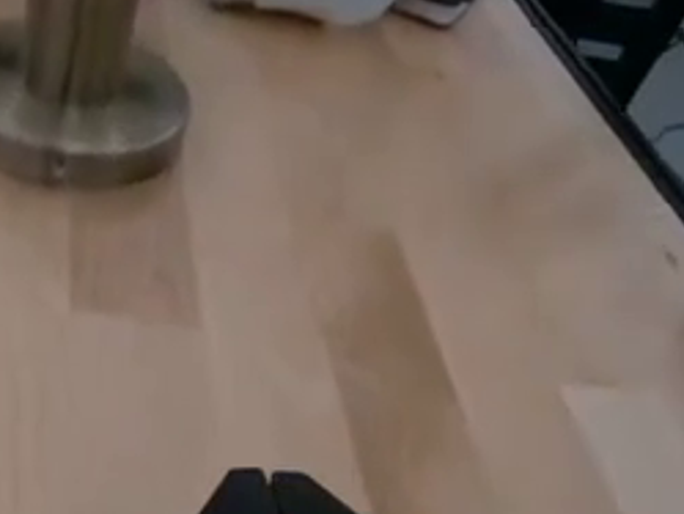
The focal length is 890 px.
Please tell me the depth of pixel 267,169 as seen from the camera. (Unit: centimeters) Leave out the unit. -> 37.2
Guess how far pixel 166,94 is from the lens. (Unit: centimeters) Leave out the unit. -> 35.7
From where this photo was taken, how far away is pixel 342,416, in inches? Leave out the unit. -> 10.9
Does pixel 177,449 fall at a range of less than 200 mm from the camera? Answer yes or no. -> no
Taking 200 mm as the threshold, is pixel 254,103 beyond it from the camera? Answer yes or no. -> yes
